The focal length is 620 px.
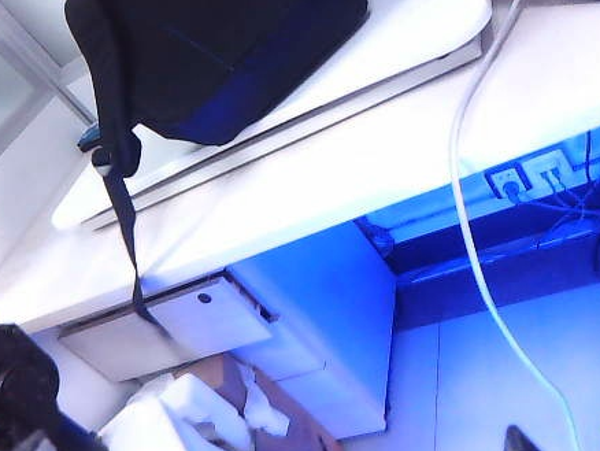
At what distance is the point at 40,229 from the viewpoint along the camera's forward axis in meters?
1.170

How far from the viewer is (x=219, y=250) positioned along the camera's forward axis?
2.469 ft

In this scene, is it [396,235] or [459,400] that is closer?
[459,400]

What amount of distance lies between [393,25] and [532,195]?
79.5cm

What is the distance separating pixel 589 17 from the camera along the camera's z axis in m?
0.625

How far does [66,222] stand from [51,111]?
0.461 metres

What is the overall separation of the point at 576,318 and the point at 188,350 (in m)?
0.790

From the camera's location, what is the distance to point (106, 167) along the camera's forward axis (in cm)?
72.4

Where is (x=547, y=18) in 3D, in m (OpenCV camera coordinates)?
(0.276, -0.231, 0.672)

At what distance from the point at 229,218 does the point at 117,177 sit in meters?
0.142

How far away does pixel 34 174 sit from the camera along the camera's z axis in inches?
49.39

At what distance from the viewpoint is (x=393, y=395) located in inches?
55.95

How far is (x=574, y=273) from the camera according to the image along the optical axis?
1364 mm

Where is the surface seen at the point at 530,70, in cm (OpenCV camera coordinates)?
(23.8, -16.0, 62.4)

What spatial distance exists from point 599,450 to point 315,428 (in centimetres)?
52.5

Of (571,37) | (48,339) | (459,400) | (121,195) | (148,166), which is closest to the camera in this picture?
(571,37)

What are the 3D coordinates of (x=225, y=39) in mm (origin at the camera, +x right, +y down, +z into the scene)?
(-86, -216, 719)

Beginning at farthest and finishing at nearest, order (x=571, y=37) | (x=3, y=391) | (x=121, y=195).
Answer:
(x=121, y=195) → (x=571, y=37) → (x=3, y=391)

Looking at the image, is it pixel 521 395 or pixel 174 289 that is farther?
pixel 521 395

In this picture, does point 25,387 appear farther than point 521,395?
No

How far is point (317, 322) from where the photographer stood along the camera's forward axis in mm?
1165

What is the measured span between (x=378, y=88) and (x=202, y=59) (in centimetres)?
20.9

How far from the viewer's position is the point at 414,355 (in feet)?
4.810
